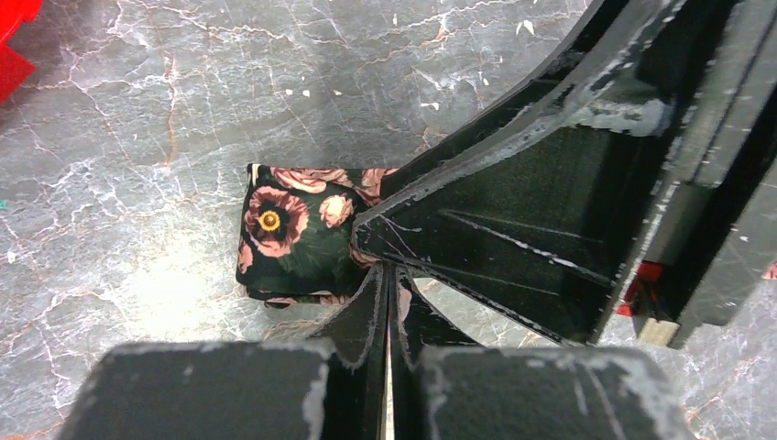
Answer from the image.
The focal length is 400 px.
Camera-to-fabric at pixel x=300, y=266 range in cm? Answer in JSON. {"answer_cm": 13.5}
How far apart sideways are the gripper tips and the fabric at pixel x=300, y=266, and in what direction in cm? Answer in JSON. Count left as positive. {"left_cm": 3.0}
